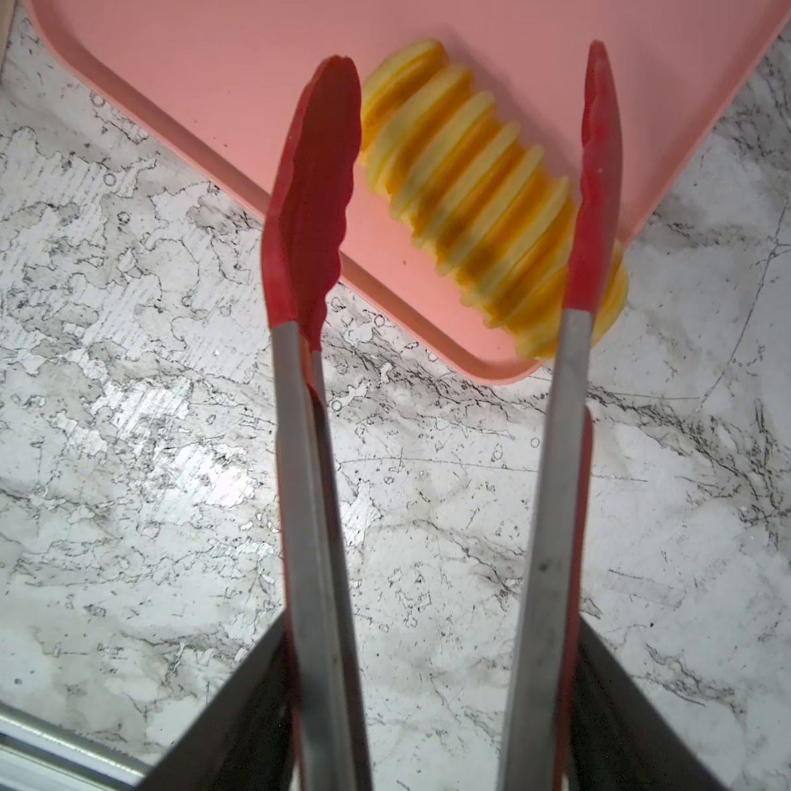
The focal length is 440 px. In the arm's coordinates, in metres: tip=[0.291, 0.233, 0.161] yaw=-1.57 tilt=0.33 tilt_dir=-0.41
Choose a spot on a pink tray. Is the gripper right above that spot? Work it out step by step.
Pink tray: pixel (206, 67)
Going straight down, the gripper lands at: (388, 433)
Error right in the picture ≈ -0.077 m
Error up in the picture ≈ 0.161 m
Picture right, in the arm's axes = (cos(yaw), sin(yaw)) = (cos(-1.57), sin(-1.57)) = (0.001, -1.000)
Picture up, in the arm's axes = (-sin(yaw), cos(yaw)) = (1.000, 0.001)
Move = error right · picture right + error up · picture up = -0.077 · (0.001, -1.000) + 0.161 · (1.000, 0.001) = (0.161, 0.077) m
Target = tip + move = (0.291, 0.233) + (0.161, 0.077) = (0.452, 0.310) m
Distance to move = √(0.161² + 0.077²) = 0.178 m
Lined up (within 0.02 m)? 0.178 ≥ 0.02, so no
